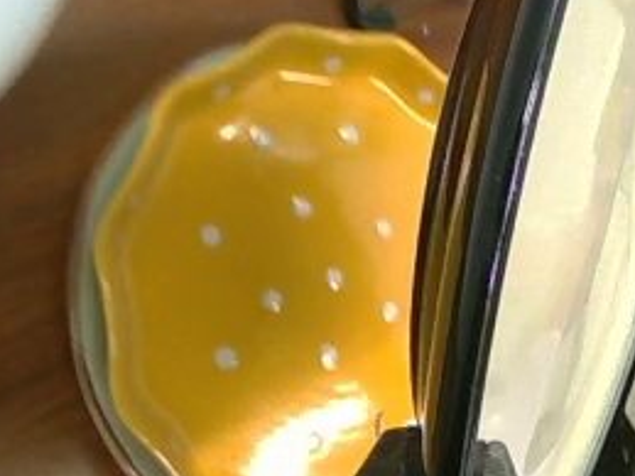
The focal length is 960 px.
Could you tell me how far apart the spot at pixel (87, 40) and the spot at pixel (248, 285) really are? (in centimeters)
About 10.0cm.
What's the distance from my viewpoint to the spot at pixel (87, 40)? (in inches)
About 13.8in.
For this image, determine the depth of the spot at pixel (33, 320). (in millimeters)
About 330mm.
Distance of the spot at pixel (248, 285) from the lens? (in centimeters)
About 34.2cm.
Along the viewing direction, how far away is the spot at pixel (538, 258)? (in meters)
About 0.174m.
